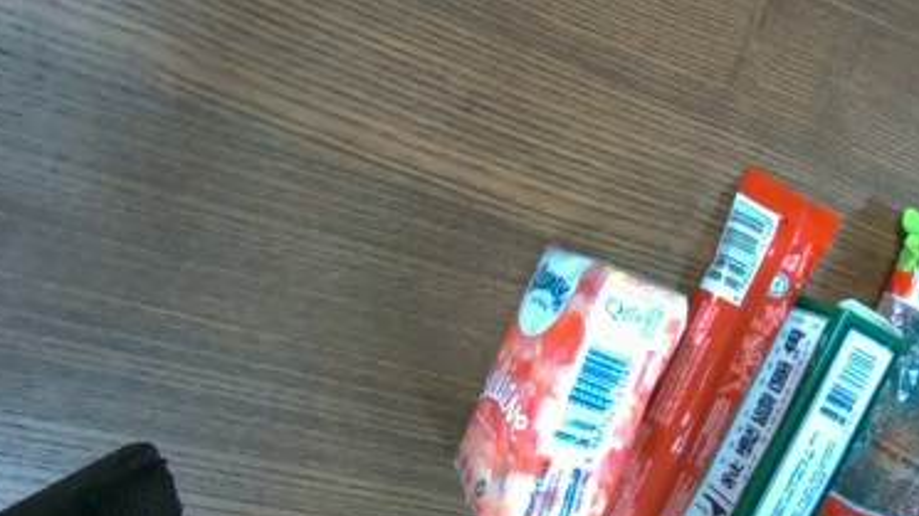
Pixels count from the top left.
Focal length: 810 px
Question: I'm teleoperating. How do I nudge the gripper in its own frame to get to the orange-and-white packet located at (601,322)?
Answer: 6 mm to the right, 37 mm down, 89 mm forward

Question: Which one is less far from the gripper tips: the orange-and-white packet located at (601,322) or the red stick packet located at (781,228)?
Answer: orange-and-white packet

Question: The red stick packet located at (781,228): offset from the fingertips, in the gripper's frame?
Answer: 65 mm to the right, 46 mm down, 154 mm forward

